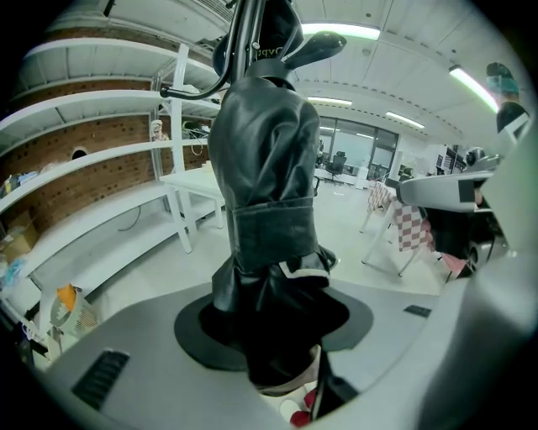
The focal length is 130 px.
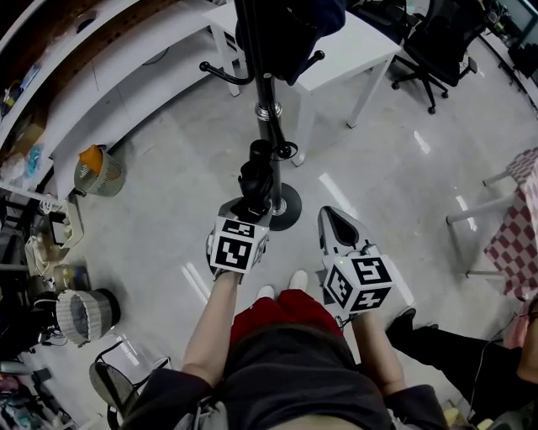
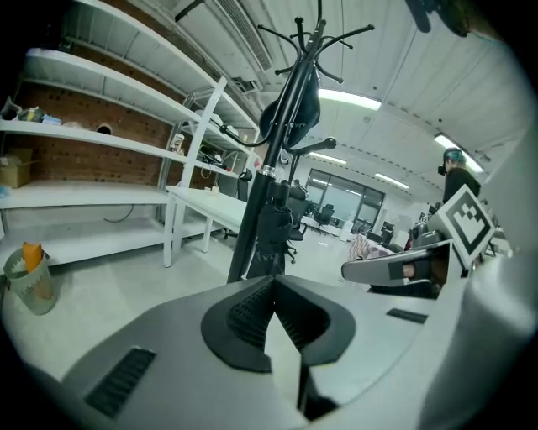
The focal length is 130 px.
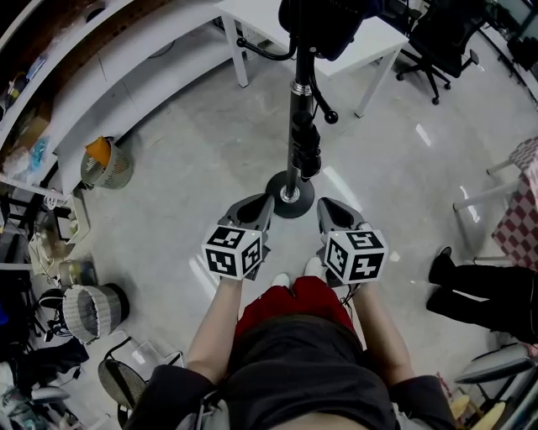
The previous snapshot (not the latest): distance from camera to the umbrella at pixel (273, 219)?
~0.23 m
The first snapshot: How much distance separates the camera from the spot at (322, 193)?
~3.17 m
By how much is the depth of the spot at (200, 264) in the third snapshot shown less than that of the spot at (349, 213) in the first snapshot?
1.02 m
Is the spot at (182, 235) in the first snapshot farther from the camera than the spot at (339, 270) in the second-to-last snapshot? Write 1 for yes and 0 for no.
0
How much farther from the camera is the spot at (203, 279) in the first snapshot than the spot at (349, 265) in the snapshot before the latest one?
0.76 m
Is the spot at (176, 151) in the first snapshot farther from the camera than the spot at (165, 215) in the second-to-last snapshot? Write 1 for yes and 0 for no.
0
